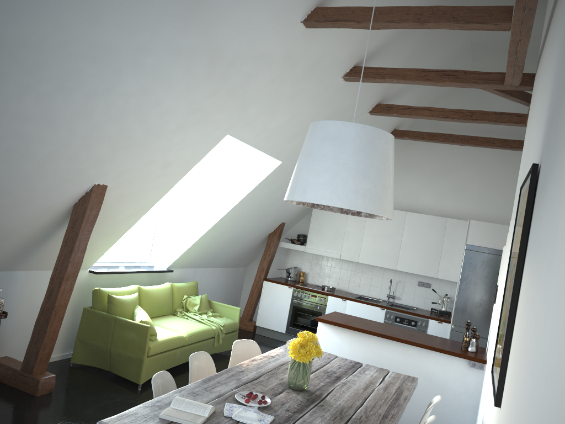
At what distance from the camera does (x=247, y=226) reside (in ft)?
23.7

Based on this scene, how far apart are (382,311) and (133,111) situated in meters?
4.87

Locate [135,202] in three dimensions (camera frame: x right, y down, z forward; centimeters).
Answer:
(-144, -9, 479)

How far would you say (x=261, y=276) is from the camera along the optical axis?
26.6ft

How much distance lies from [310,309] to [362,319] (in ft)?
6.89

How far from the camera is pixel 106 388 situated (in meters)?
4.60

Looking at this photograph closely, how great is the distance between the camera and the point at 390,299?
7890 millimetres

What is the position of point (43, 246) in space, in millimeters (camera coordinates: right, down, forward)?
(-2167, 312, 4434)

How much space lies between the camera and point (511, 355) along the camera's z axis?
7.24 feet

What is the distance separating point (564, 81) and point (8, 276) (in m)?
4.50

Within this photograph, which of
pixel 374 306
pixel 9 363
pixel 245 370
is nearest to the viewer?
pixel 245 370

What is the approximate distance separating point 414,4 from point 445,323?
4220 millimetres

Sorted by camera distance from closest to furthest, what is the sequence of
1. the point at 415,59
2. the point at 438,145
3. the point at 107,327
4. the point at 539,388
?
1. the point at 539,388
2. the point at 107,327
3. the point at 415,59
4. the point at 438,145

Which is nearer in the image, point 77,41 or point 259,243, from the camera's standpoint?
point 77,41

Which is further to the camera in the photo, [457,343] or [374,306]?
[374,306]

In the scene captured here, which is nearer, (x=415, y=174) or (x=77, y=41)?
(x=77, y=41)

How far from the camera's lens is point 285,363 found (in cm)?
368

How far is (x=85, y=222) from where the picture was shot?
4188 mm

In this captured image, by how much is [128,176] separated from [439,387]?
3513mm

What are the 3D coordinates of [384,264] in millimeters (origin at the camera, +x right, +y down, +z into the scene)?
(1567, 811, 7530)

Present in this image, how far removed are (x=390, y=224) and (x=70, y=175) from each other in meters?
4.99

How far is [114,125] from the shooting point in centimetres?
372

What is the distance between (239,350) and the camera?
4.02m
